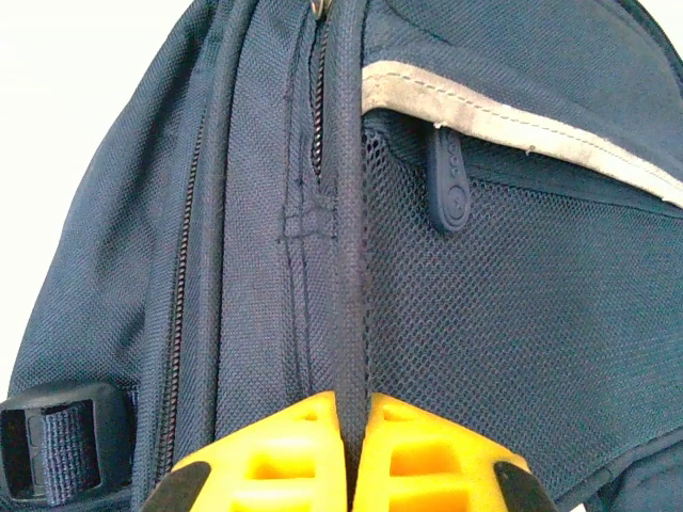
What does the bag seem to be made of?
It seems to be made of woven synthetic fabric.
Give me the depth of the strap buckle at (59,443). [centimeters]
Looks like 11.5 cm.
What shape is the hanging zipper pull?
It is a long, flat tab with a rounded end.
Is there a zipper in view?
Yes, there is.
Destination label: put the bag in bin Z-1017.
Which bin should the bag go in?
Bin Z-1017.
